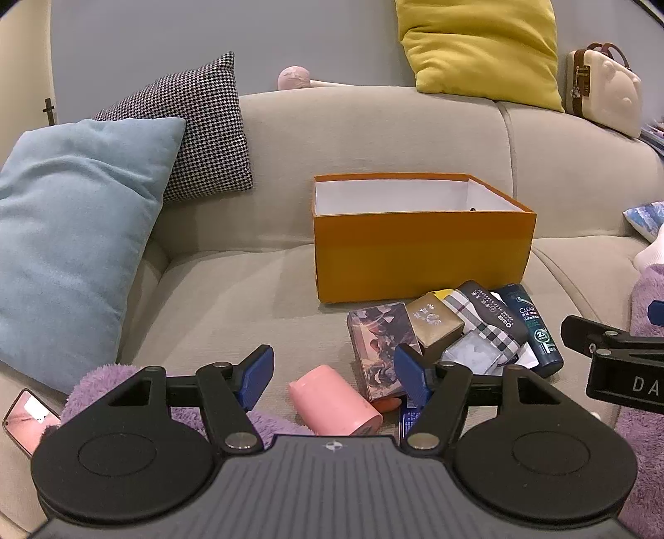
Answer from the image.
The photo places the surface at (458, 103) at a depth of 0.524 m.
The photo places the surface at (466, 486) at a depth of 0.045 m.
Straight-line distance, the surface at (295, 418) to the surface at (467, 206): 0.479 m.
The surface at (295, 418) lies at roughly 0.282 m from the camera.
